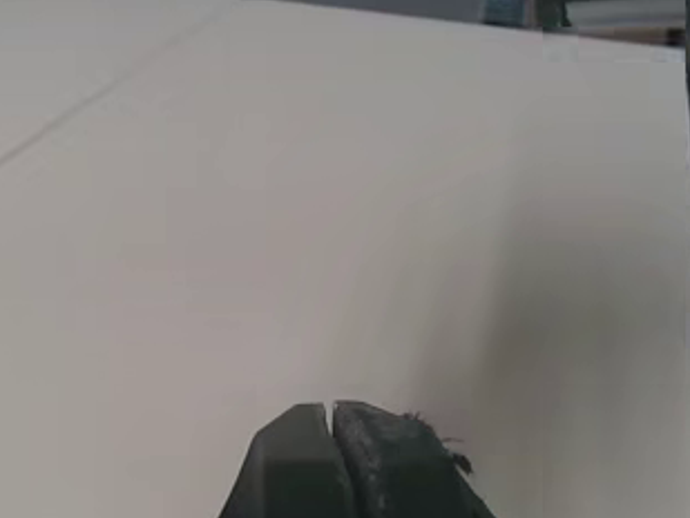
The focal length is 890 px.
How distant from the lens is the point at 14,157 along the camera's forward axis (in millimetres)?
392

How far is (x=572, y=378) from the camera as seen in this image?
0.290m

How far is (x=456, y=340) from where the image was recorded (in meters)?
0.302

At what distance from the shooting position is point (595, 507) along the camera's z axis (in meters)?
0.241

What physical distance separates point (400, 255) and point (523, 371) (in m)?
0.076

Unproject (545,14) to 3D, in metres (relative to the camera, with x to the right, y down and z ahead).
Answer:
(0.037, -0.045, 0.174)

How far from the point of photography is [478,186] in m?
0.403

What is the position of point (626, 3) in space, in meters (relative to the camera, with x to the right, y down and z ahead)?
(0.048, -0.044, 0.161)

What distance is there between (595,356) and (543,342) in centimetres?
1.7

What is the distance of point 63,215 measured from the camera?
35.3cm

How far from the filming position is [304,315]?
1.006 feet

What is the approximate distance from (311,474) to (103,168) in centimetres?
33.9

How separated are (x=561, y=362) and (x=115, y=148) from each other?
0.750 ft

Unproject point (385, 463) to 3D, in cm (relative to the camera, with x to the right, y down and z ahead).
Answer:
(0.3, 1.8, 7.6)

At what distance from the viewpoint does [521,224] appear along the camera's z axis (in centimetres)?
37.5

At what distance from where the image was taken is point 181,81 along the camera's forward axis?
0.492 metres
